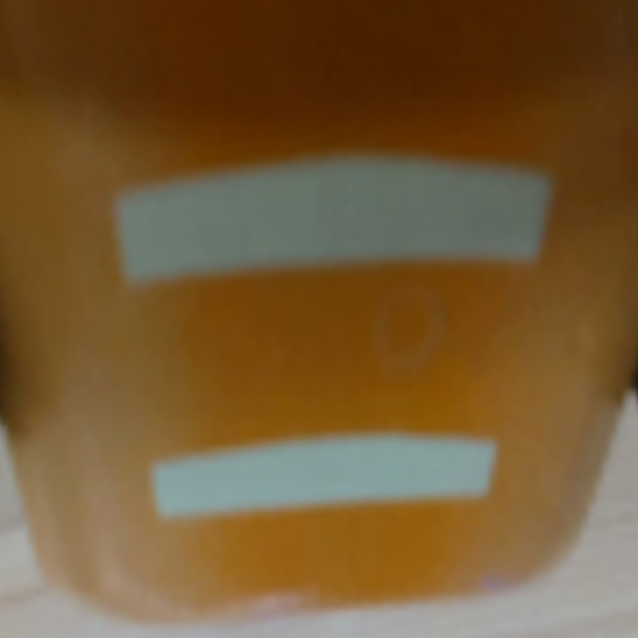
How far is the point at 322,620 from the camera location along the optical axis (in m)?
0.12

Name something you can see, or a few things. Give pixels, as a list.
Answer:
- orange-brown block [322, 272]

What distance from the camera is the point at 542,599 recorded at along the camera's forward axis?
11.8 cm

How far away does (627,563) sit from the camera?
0.378 ft

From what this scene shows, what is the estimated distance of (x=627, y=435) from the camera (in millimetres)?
100
